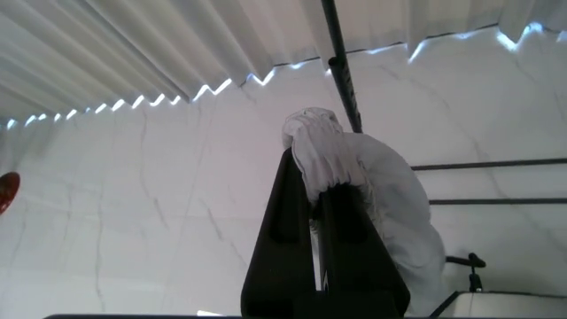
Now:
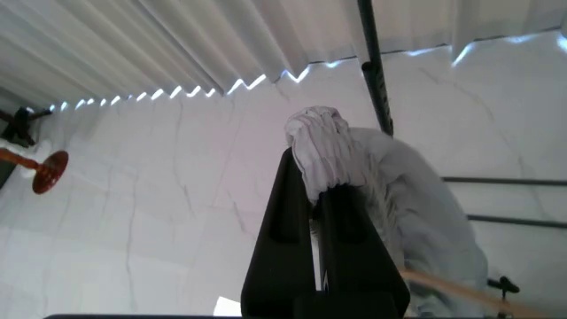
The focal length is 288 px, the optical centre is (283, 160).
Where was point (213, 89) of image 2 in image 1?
[178, 97]
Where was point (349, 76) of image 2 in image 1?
[314, 77]
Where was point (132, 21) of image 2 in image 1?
[86, 29]
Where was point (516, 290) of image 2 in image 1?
[483, 264]
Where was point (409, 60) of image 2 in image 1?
[370, 58]
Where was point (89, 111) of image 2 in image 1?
[42, 127]
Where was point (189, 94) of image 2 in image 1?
[152, 103]
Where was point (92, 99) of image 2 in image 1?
[44, 114]
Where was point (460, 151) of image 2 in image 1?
[422, 141]
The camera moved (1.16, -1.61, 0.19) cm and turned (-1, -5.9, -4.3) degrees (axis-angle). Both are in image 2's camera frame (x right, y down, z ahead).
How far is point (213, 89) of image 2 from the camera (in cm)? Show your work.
In image 1: (178, 97)
Lens distortion: small
Corrected for the turn = (178, 97) rotated by (1, 5.9, 4.3) degrees = (215, 87)
Parallax in x = 215 - 213 = 2 px, too small to triangulate
Estimated depth ~ 194.7 cm
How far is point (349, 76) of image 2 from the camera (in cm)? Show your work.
In image 1: (314, 77)
Lens distortion: small
Corrected for the turn = (314, 77) rotated by (1, 5.9, 4.3) degrees = (351, 74)
Parallax in x = 351 - 349 = 2 px, too small to triangulate
Estimated depth ~ 152.5 cm
